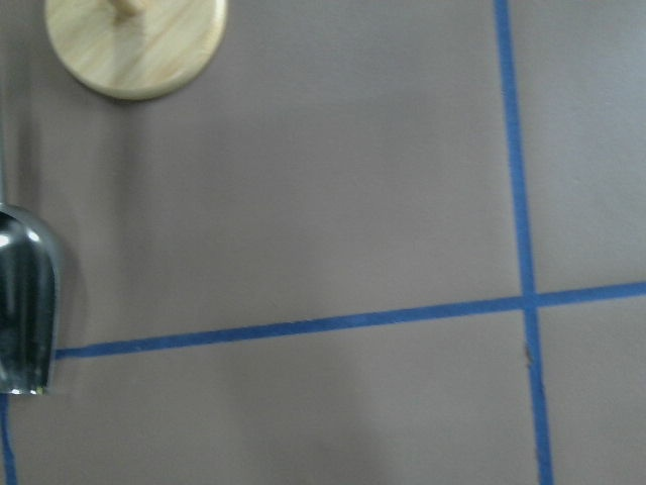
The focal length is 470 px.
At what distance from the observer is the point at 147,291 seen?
35.3 cm

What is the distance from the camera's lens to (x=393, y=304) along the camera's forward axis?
0.340m

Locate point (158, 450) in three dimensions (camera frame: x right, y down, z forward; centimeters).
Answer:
(-12.6, 15.9, 35.4)

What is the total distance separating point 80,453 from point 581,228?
16.12 inches

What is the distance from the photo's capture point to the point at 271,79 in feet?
1.124

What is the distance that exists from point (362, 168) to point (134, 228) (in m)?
0.177

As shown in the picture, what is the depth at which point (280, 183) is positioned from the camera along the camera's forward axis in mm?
344

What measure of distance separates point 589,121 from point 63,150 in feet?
1.267

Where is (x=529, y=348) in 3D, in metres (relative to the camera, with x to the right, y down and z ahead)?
(0.147, 0.077, 0.334)

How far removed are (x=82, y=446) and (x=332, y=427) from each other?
19.4cm

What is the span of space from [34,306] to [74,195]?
8.7 cm

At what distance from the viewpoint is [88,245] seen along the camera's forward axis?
13.95 inches

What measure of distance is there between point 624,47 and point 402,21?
0.512ft

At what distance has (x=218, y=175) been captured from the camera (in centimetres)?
34.8

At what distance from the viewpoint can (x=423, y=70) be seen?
335 mm

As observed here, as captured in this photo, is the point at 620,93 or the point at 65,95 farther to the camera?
the point at 65,95

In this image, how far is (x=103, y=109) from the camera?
1.153 ft

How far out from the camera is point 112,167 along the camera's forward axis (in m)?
0.352

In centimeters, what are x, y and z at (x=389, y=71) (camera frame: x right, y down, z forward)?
(4.7, -12.2, 33.7)
